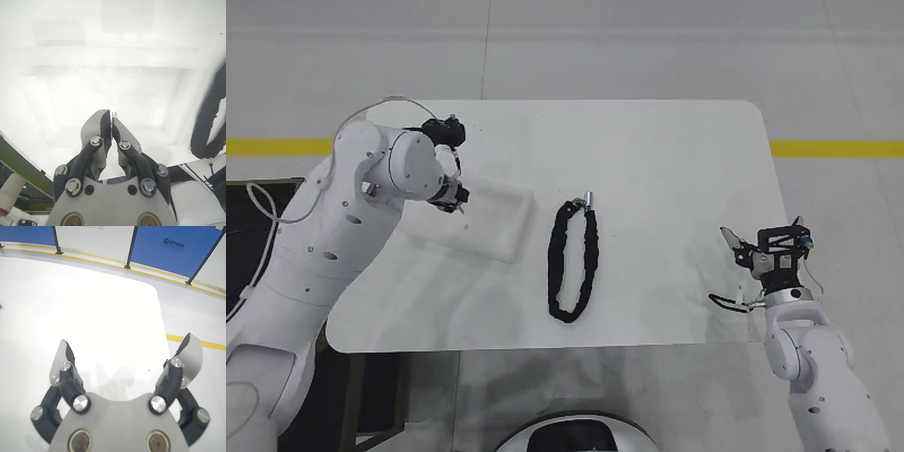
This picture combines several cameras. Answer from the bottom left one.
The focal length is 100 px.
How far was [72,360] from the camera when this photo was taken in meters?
0.101

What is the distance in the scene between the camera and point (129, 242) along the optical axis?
1.786 m

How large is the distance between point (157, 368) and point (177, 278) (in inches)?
111.07

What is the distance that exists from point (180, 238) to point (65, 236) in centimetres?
218.4

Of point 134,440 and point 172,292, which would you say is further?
point 172,292

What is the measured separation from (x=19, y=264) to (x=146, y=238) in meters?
2.239

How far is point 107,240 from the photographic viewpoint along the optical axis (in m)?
1.844

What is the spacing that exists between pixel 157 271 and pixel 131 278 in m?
0.745

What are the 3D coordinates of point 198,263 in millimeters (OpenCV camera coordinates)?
(1688, -1499, 1735)

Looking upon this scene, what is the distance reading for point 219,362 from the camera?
1.144 m

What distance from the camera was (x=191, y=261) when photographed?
1.755m

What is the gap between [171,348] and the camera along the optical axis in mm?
1216

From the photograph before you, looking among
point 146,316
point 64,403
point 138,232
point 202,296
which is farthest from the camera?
point 202,296

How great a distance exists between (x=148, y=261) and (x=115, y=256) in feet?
2.294

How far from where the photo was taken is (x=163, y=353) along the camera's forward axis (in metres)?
0.247

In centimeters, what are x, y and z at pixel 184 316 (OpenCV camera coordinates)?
(116.2, -35.9, 153.6)

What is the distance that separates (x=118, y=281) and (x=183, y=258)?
7.723ft

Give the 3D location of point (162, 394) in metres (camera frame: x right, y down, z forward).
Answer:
(0.032, 0.036, 0.064)

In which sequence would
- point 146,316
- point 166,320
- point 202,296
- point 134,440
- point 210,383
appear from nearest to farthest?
point 134,440
point 146,316
point 210,383
point 166,320
point 202,296

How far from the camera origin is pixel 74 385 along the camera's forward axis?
72 millimetres

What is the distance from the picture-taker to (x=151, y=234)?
62.83 inches

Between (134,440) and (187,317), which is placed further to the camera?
(187,317)

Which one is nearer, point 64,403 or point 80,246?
point 64,403
